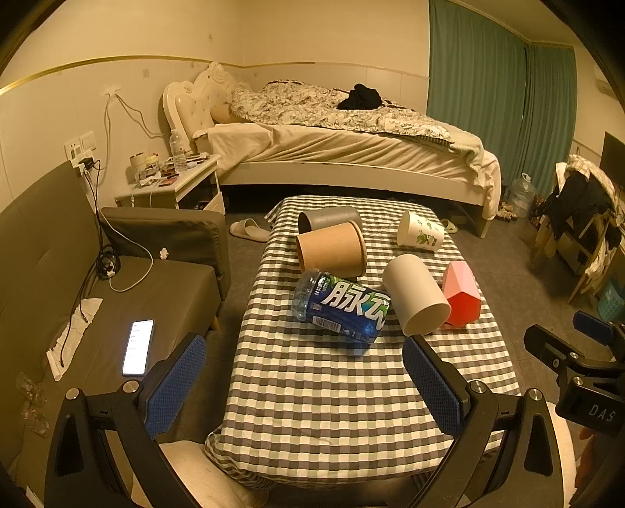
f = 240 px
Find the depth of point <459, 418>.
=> About 5.4 cm
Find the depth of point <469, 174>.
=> About 113.5 cm
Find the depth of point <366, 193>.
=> About 142.5 cm
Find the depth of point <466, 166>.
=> About 111.3 cm
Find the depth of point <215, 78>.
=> About 139.4 cm
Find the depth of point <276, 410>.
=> About 22.6 cm
